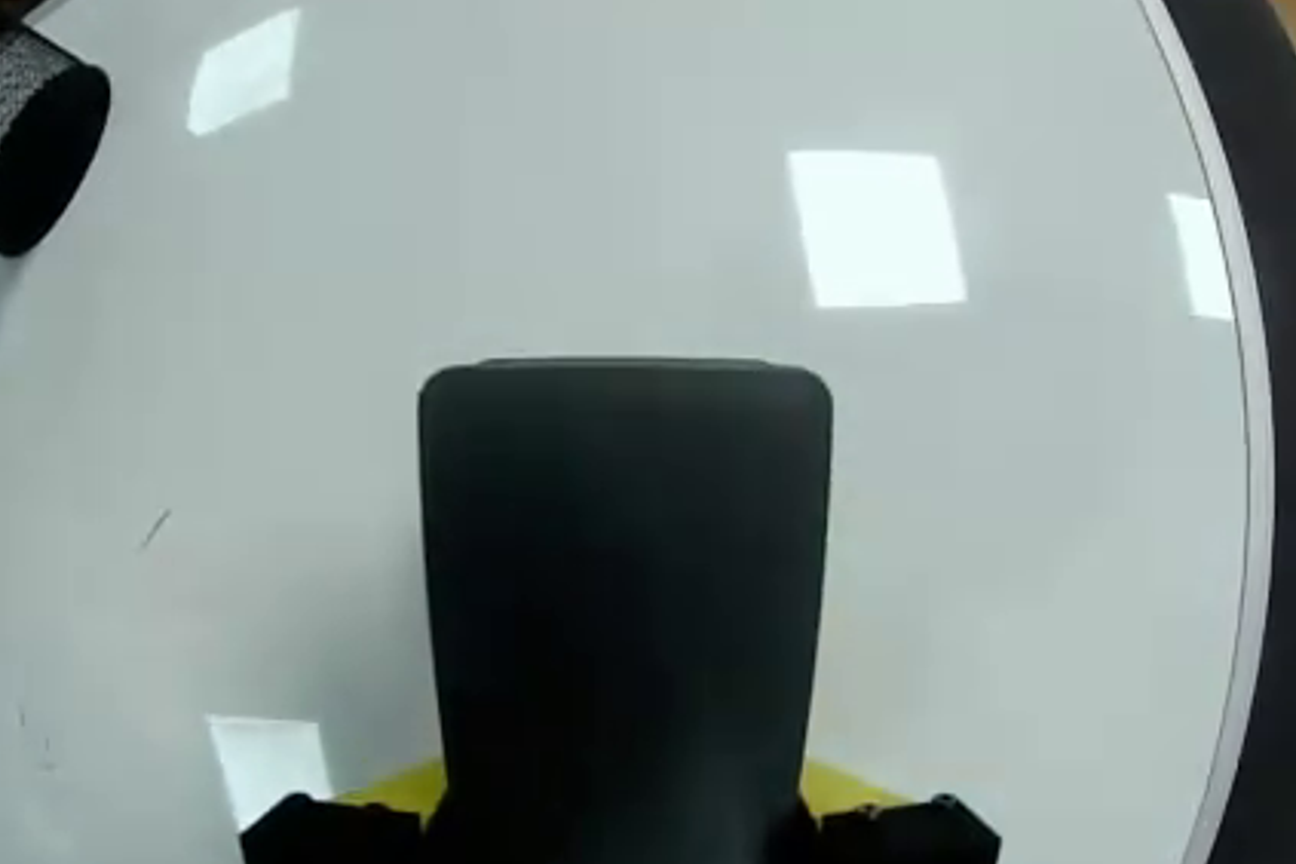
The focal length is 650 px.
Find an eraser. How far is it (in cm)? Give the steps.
Pixel: (629, 641)
Edge pixels: (439, 693), (810, 693)
Size in the image = 810 - 439 = 371 px
Physical size ≈ 4.9 cm
Depth = focal length · physical size / size in the image = 650 · 4.9 / 371 = 8.6 cm
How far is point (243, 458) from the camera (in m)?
0.150
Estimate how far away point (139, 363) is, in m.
0.151
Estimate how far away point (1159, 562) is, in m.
0.131
